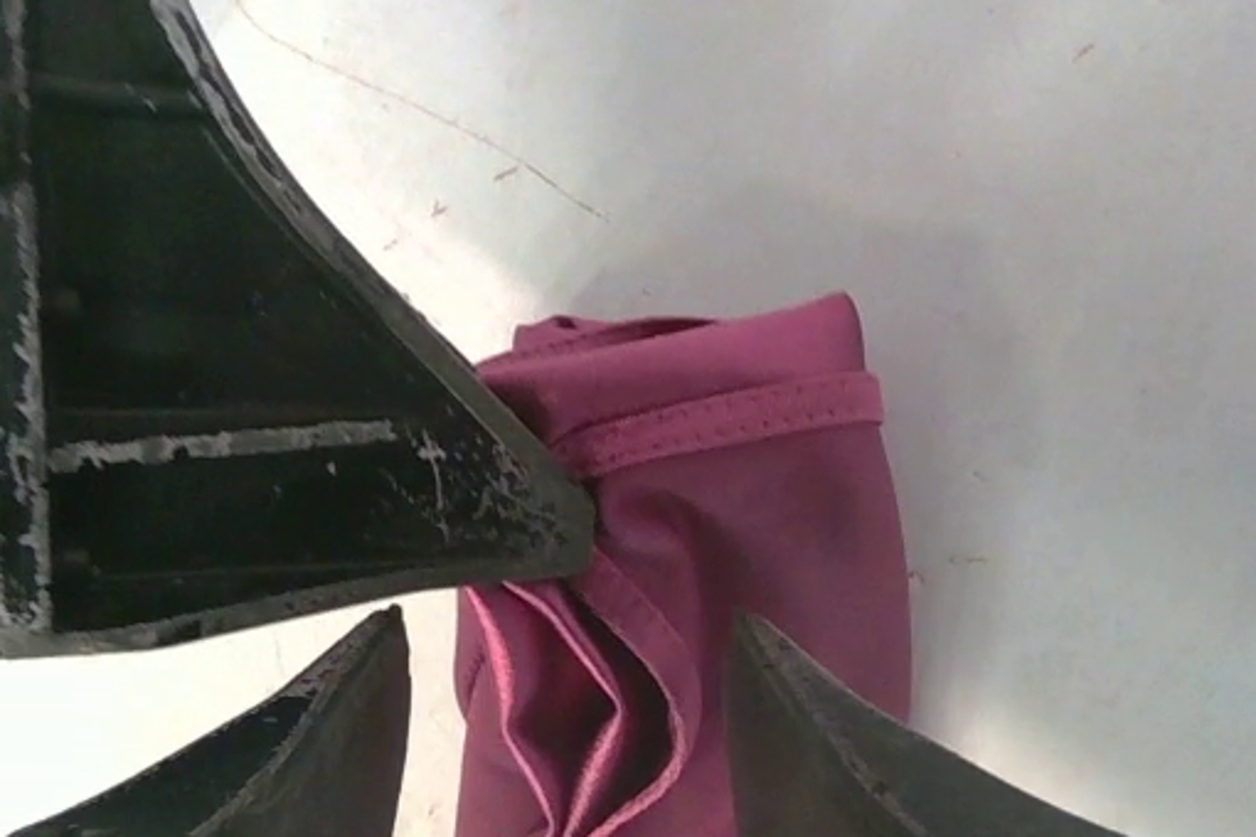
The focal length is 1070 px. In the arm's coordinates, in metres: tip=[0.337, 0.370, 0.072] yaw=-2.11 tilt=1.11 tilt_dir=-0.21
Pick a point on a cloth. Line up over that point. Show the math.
Cloth: at (708, 414)
Going straight down, the gripper lands at: (640, 634)
Gap right in the image ≈ 0.015 m
Gap up in the image ≈ 0.032 m
Image right, in the arm's axes = (cos(yaw), sin(yaw)) = (cos(-2.11), sin(-2.11)) = (-0.513, -0.858)
Image up, in the arm's axes = (-sin(yaw), cos(yaw)) = (0.858, -0.513)
Move = gap right · image right + gap up · image up = 0.015 · (-0.513, -0.858) + 0.032 · (0.858, -0.513) = (0.020, -0.029) m
New position = tip + move = (0.337, 0.370) + (0.020, -0.029) = (0.357, 0.341) m
Distance to move = √(0.020² + (-0.029)²) = 0.035 m
Already lined up (within 0.02 m)? 0.035 ≥ 0.02, so no
